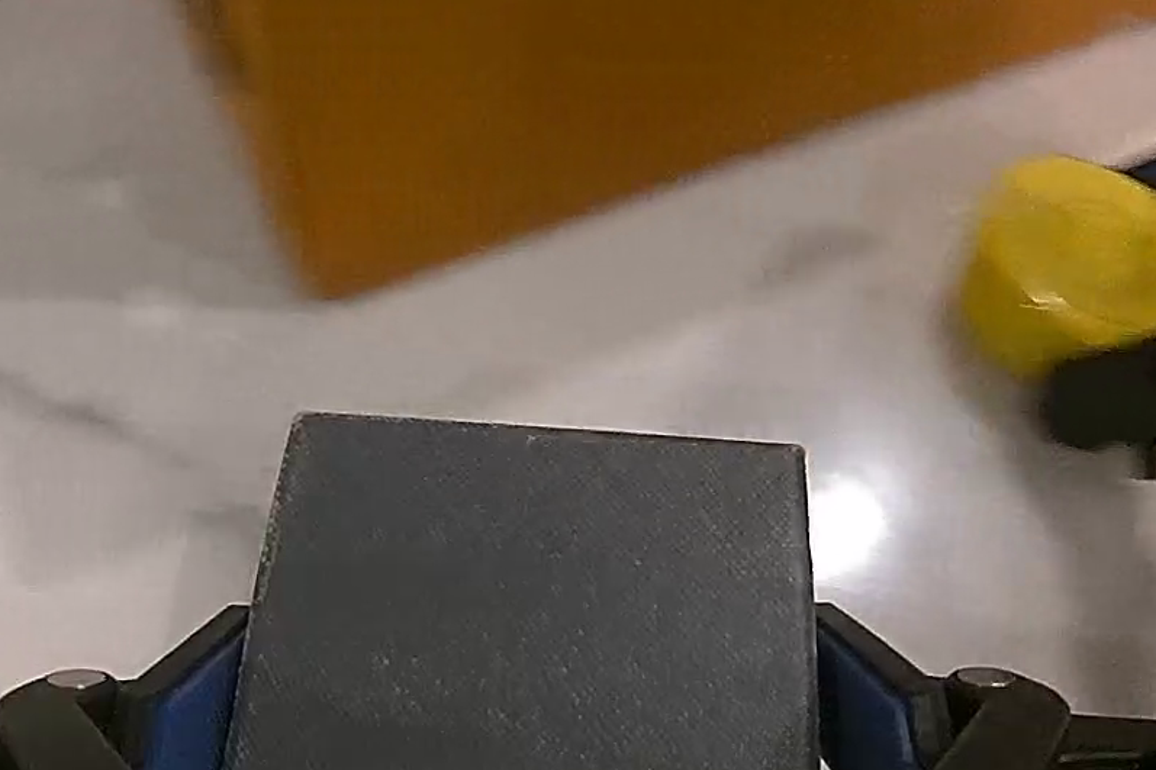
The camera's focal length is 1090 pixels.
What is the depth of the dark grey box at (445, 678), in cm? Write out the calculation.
Actual span ~ 6.5 cm
Edge pixels: (242, 676), (816, 684)
Apparent span = sqrt((816 - 242)**2 + (684 - 676)**2) = 574 px
Distance from the camera = focal length * actual span / apparent span = 1090 * 6.5 / 574 = 12.3 cm
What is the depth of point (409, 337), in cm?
19.7
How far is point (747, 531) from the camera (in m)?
0.128
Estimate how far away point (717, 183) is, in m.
0.220
